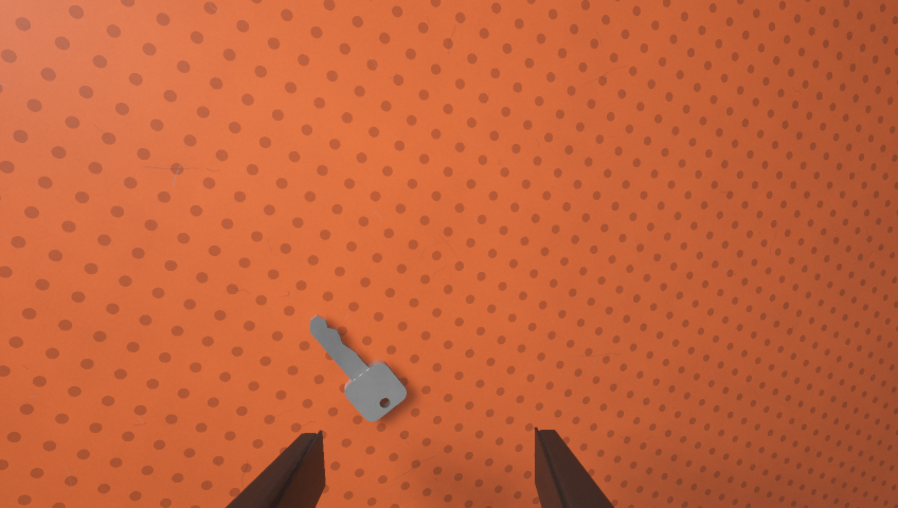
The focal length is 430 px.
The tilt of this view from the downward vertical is 16 degrees.
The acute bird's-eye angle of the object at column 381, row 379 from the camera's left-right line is 55 degrees.
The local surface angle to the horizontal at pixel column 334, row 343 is 1 degree.
